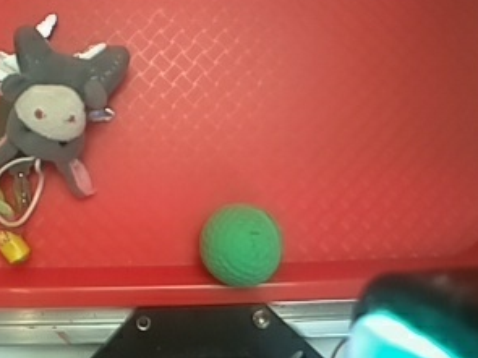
Camera distance of the green ball (m)? A rough figure will do.
0.26
What's the minimum gripper opening that fits around the green ball (m)? A rough figure will do.
0.04
